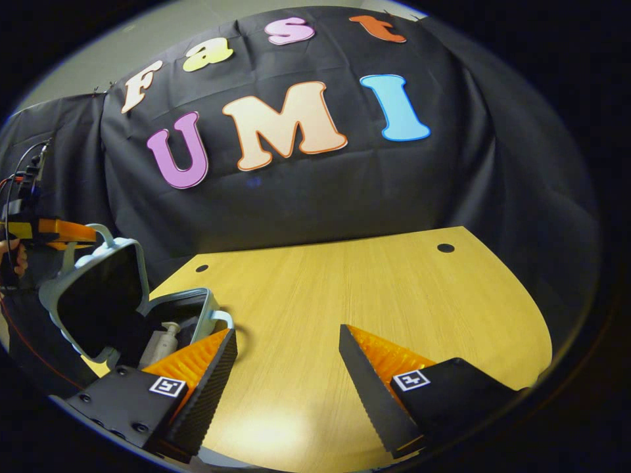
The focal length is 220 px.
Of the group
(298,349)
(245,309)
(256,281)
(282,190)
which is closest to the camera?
(298,349)

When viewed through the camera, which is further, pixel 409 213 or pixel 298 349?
pixel 409 213

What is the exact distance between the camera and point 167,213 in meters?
0.726

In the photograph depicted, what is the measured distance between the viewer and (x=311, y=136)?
596mm

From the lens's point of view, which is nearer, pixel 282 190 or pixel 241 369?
pixel 241 369

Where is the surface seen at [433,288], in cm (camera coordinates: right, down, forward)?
(28.6, 13.5, 43.1)

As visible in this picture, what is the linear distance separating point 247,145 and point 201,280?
0.558 metres

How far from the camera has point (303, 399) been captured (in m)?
0.234

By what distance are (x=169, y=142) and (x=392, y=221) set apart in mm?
903

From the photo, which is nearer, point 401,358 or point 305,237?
point 401,358

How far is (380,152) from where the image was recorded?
0.600 metres

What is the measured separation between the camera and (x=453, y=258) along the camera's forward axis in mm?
519

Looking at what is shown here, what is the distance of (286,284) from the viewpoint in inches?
22.18

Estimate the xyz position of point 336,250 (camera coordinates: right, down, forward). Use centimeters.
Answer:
(7.3, 5.3, 70.3)

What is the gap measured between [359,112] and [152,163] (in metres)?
0.828

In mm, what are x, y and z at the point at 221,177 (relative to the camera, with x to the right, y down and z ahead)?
(-323, -240, 660)

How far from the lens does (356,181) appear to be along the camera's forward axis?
64.9 cm

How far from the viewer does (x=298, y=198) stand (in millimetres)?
688

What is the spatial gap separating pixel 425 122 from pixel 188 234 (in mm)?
1037

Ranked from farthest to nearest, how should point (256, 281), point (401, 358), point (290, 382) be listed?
point (256, 281) → point (290, 382) → point (401, 358)

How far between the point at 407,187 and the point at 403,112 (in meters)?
0.297

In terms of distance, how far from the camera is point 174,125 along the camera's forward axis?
0.558 meters

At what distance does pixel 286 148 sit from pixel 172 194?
500mm
